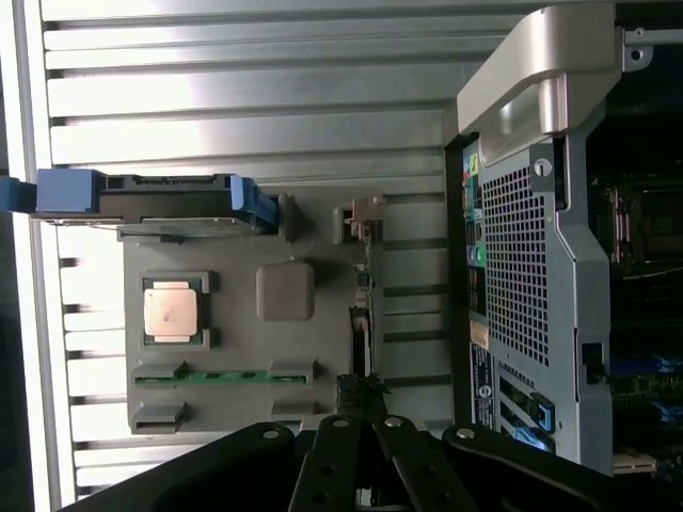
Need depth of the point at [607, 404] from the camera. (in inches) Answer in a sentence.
I'd say 7.8 inches.
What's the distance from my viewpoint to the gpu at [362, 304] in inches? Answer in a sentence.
It's 11.4 inches away.
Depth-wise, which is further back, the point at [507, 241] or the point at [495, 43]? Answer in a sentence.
The point at [495, 43] is deeper.
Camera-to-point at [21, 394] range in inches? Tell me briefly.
Roughly 14.3 inches.
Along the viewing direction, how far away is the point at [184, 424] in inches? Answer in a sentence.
I'd estimate 14.0 inches.
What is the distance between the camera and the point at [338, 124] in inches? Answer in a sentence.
Its depth is about 14.1 inches.
